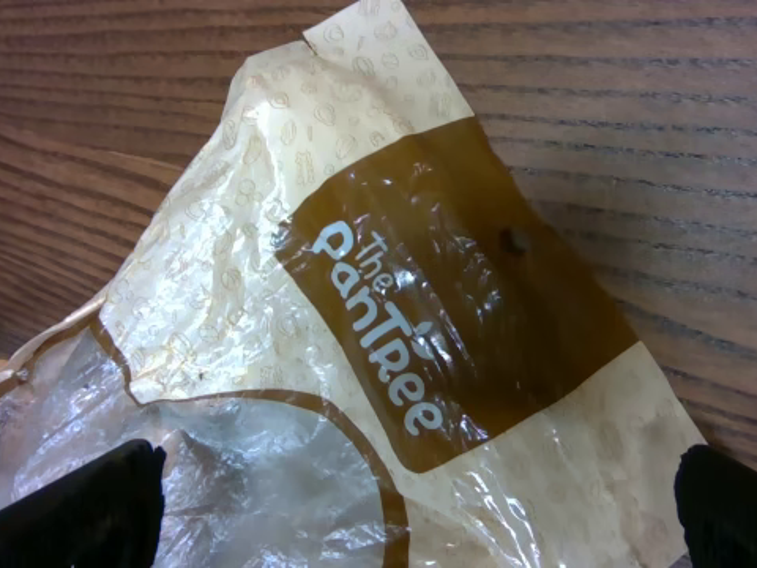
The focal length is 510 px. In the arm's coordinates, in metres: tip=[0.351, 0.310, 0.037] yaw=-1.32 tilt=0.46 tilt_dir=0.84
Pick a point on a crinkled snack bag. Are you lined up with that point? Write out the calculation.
Crinkled snack bag: pixel (350, 333)
Spot straight below the gripper: (459, 427)
Error right in the picture ≈ -0.028 m
Error up in the picture ≈ 0.022 m
Picture right, in the arm's axes = (cos(yaw), sin(yaw)) = (cos(-1.32), sin(-1.32)) = (0.248, -0.969)
Picture up, in the arm's axes = (-sin(yaw), cos(yaw)) = (0.969, 0.248)
Move = error right * picture right + error up * picture up = -0.028 * (0.248, -0.969) + 0.022 * (0.969, 0.248) = (0.014, 0.033) m
New position = tip + move = (0.351, 0.310) + (0.014, 0.033) = (0.365, 0.343) m
Distance to move = sqrt(0.014^2 + 0.033^2) = 0.036 m
Lined up (within 0.02 m)? 0.036 >= 0.02, so no
